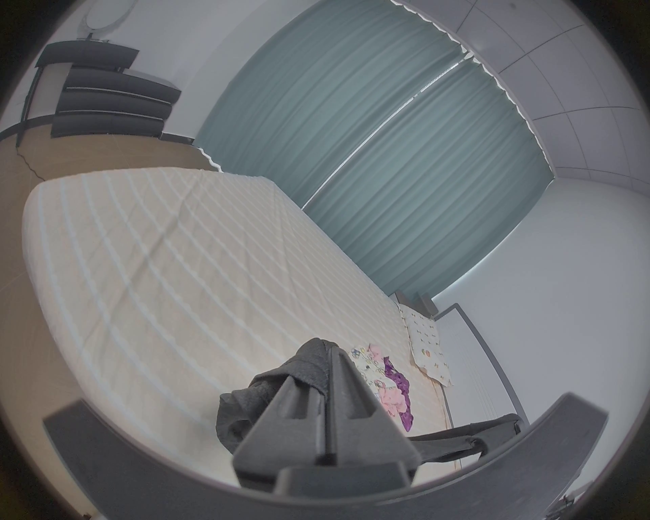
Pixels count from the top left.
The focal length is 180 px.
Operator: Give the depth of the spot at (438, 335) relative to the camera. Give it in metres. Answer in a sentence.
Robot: The estimated depth of the spot at (438, 335) from the camera is 1.317 m.
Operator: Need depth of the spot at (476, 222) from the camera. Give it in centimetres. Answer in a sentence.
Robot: In camera coordinates, the spot at (476, 222) has a depth of 141.5 cm.
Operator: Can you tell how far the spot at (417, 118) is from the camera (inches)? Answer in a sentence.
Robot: Measured from the camera, the spot at (417, 118) is 47.0 in away.
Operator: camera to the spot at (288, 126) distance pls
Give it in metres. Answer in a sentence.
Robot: The spot at (288, 126) sits 1.437 m from the camera.
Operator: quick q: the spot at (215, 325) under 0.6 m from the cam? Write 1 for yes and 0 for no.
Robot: 1
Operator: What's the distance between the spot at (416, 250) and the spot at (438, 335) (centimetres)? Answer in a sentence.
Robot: The distance separating the spot at (416, 250) and the spot at (438, 335) is roughly 84.1 cm.
